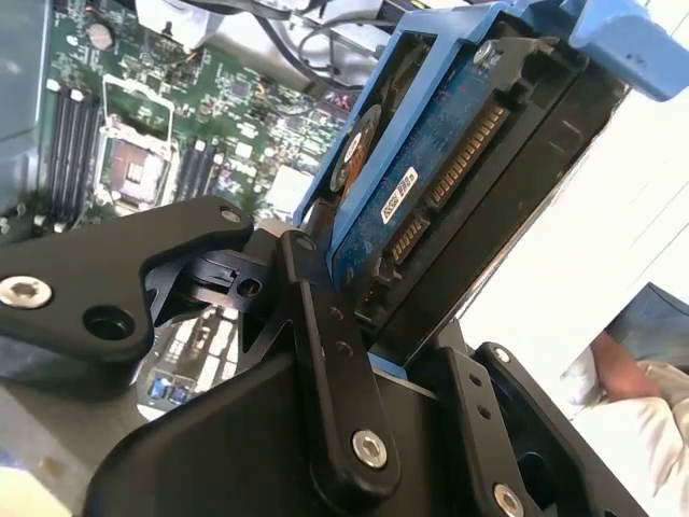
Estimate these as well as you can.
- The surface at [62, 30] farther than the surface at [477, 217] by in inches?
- 11.5 in
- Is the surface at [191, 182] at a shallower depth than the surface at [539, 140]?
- nope
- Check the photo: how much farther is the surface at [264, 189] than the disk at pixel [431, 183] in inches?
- 14.1 in
